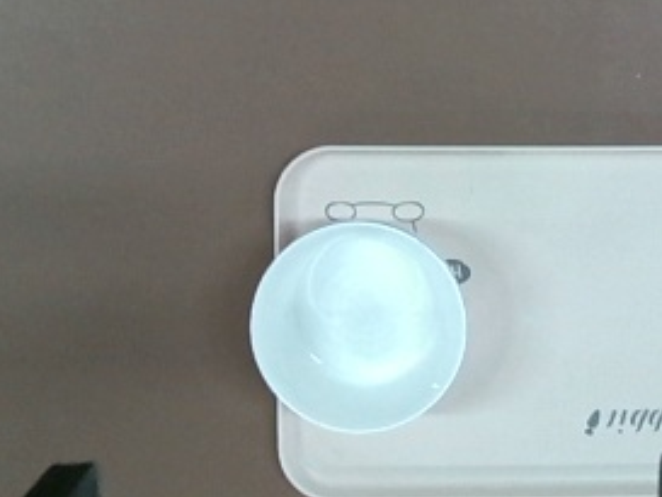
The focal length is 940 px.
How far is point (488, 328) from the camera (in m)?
0.58
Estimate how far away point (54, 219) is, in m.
0.57
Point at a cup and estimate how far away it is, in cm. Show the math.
Position in the image: (357, 328)
Edge pixels: (250, 328), (464, 328)
Size in the image = 464 - 250 = 214 px
Physical size: about 11.8 cm
Distance from the camera = focal length * physical size / size in the image = 940 * 11.8 / 214 = 51.8 cm
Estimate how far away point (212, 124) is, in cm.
56.5
